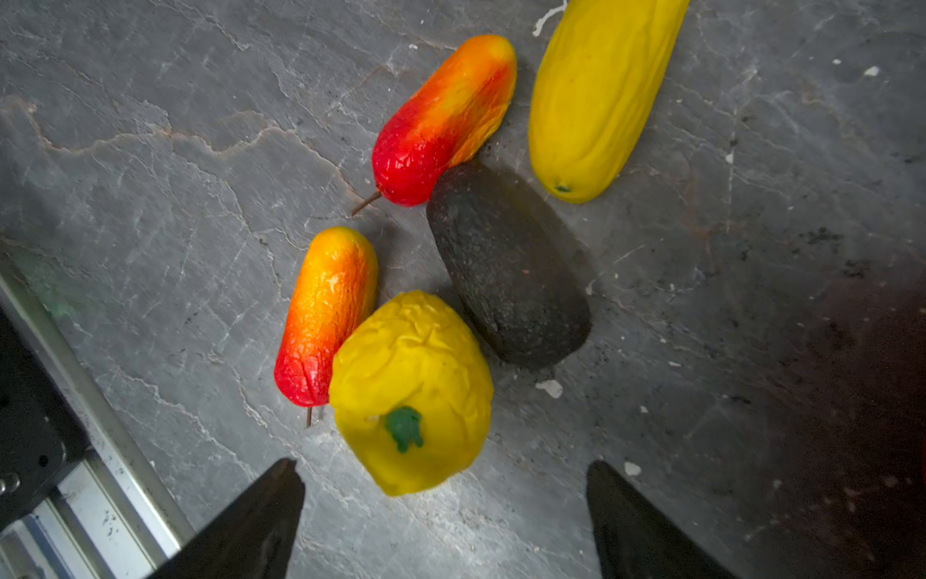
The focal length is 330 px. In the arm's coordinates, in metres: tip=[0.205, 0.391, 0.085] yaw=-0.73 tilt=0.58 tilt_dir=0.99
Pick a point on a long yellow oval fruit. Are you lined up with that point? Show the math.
Long yellow oval fruit: pixel (609, 51)
Where the gripper would land: (450, 449)
Error right in the image ~ 0.063 m
Error up in the image ~ 0.140 m
Image right, in the arm's axes = (cos(yaw), sin(yaw)) = (cos(-0.73), sin(-0.73)) = (0.745, -0.667)
Image up, in the arm's axes = (-sin(yaw), cos(yaw)) = (0.667, 0.745)
Move = error right * image right + error up * image up = 0.063 * (0.745, -0.667) + 0.140 * (0.667, 0.745) = (0.140, 0.062) m
New position = tip + move = (0.205, 0.391) + (0.140, 0.062) = (0.345, 0.453) m
Length of the move = sqrt(0.140**2 + 0.062**2) = 0.153 m
Lined up (within 0.02 m)? 0.153 >= 0.02, so no
